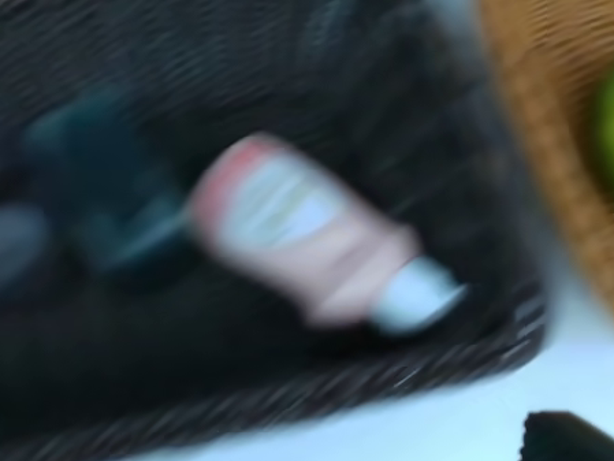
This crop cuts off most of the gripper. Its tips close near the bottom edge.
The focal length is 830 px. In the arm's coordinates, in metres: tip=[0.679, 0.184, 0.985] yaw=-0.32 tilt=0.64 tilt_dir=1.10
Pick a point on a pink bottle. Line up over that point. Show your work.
Pink bottle: pixel (308, 235)
Where the gripper would land: (182, 439)
Gap right in the picture ≈ 0.053 m
Gap up in the picture ≈ 0.080 m
Picture right, in the arm's axes = (cos(yaw), sin(yaw)) = (cos(-0.32), sin(-0.32)) = (0.949, -0.315)
Picture up, in the arm's axes = (-sin(yaw), cos(yaw)) = (0.315, 0.949)
Move = gap right × picture right + gap up × picture up = 0.053 × (0.949, -0.315) + 0.080 × (0.315, 0.949) = (0.075, 0.059) m
New position = tip + move = (0.679, 0.184) + (0.075, 0.059) = (0.754, 0.243) m
Length of the move = √(0.075² + 0.059²) = 0.095 m
Lined up already (within 0.02 m)? 0.095 ≥ 0.02, so no
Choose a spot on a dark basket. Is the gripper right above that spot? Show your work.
Dark basket: pixel (234, 400)
Where the gripper would land: (182, 439)
Gap right in the picture ≈ 0.017 m
Gap up in the picture ≈ 0.013 m
Picture right, in the arm's axes = (cos(yaw), sin(yaw)) = (cos(-0.32), sin(-0.32)) = (0.949, -0.315)
Picture up, in the arm's axes = (-sin(yaw), cos(yaw)) = (0.315, 0.949)
Move = gap right × picture right + gap up × picture up = 0.017 × (0.949, -0.315) + 0.013 × (0.315, 0.949) = (0.020, 0.007) m
New position = tip + move = (0.679, 0.184) + (0.020, 0.007) = (0.699, 0.191) m
Length of the move = √(0.020² + 0.007²) = 0.021 m
Lined up (within 0.02 m)? 0.021 ≥ 0.02, so no
